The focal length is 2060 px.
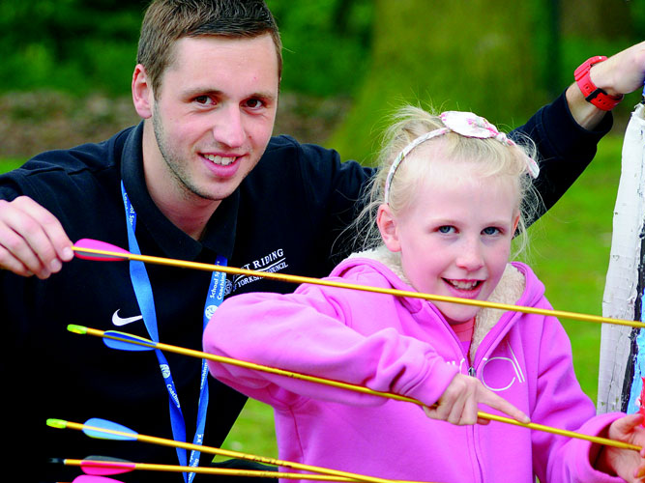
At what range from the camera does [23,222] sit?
4266 mm

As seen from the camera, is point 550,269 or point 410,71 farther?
point 410,71

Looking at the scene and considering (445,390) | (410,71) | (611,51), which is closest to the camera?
(445,390)

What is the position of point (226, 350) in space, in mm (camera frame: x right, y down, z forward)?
(-201, 228, 4315)

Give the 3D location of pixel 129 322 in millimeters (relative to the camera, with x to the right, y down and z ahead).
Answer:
(-516, 216, 5485)

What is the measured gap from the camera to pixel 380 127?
17.9 metres

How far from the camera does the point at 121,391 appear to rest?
5552 mm

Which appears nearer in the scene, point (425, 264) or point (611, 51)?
point (425, 264)

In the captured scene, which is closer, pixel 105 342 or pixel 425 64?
pixel 105 342

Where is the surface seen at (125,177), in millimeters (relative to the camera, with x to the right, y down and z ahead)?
(-544, -177, 5669)

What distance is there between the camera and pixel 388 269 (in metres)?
4.96

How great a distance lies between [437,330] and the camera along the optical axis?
4.85 meters

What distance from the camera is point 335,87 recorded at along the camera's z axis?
24.9m

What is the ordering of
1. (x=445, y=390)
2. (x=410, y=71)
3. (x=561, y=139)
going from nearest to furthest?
(x=445, y=390) → (x=561, y=139) → (x=410, y=71)

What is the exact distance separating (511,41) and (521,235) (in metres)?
13.1

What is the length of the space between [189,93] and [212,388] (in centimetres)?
94

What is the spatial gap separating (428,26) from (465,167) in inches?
534

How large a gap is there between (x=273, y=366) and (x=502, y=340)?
89 cm

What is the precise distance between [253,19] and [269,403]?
139cm

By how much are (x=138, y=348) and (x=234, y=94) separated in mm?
957

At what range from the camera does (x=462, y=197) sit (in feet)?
15.6

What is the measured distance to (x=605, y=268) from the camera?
14.3 meters

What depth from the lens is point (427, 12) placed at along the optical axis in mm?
18271
